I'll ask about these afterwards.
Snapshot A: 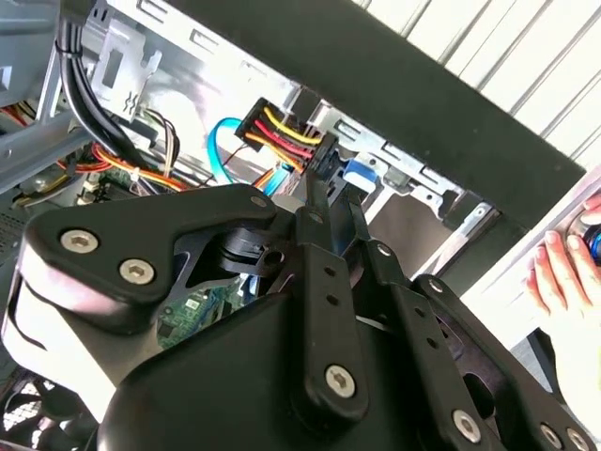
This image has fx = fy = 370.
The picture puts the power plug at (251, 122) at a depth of 18 cm.
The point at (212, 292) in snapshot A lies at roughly 40 cm from the camera.
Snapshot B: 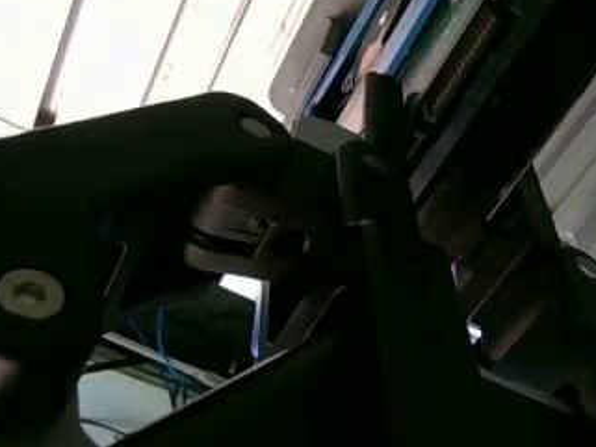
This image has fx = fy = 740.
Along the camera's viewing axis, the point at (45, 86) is 33 cm out.
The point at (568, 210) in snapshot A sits 37 cm from the camera.
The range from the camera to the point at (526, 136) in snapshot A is 16 cm.
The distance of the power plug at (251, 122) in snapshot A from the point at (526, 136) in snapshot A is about 12 cm.
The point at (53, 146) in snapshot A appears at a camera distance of 25 cm.
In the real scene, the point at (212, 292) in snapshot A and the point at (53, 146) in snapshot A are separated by 21 cm, point to point.
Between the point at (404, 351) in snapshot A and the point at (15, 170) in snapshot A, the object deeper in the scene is the point at (15, 170) in snapshot A.
